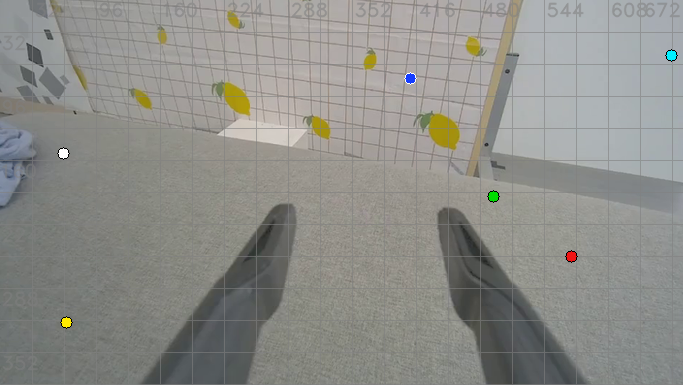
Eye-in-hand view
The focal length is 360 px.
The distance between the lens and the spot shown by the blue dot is 0.855 metres.
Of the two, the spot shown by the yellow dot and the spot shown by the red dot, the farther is the spot shown by the red dot.
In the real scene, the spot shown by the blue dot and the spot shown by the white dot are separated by 0.699 metres, point to point.
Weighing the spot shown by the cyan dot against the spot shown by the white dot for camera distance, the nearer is the spot shown by the white dot.
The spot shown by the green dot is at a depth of 0.396 metres.
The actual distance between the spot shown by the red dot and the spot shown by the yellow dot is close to 0.403 metres.
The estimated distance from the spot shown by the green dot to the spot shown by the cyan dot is 0.835 metres.
